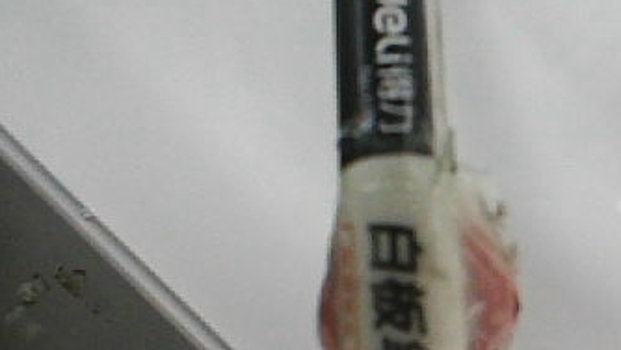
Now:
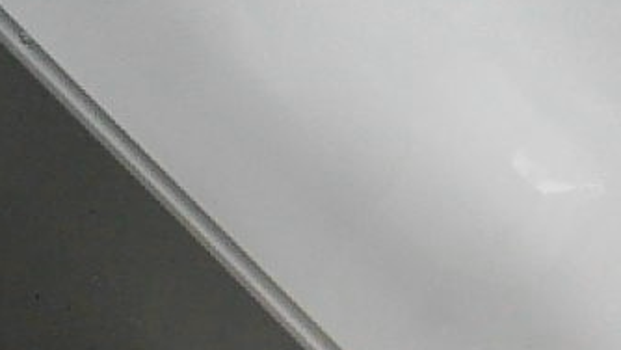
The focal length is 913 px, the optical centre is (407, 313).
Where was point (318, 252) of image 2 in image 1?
out of view
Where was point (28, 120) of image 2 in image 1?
hidden
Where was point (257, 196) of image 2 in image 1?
out of view
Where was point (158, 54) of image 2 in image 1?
[230, 235]
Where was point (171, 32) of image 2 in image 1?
[242, 213]
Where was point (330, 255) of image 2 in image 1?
out of view
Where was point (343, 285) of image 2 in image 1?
out of view
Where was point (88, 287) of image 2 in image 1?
out of view
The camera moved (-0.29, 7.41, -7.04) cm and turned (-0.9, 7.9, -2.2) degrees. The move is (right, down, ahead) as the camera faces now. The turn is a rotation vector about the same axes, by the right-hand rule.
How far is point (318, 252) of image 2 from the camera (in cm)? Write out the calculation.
In image 1: out of view, so can't triangulate
Depth by eye: about 40.8 cm
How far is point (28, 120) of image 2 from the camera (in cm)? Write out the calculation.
In image 1: hidden, so can't triangulate
Depth by eye: about 109.8 cm
